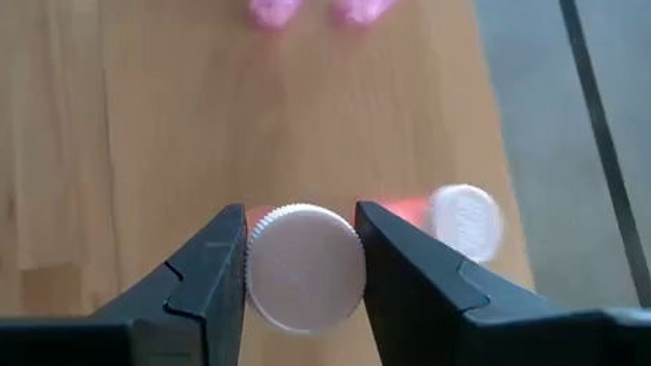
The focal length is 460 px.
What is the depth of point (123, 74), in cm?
19.8
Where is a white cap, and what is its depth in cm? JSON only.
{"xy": [304, 248], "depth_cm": 9.3}
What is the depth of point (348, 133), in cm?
21.8
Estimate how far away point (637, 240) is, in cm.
146.7
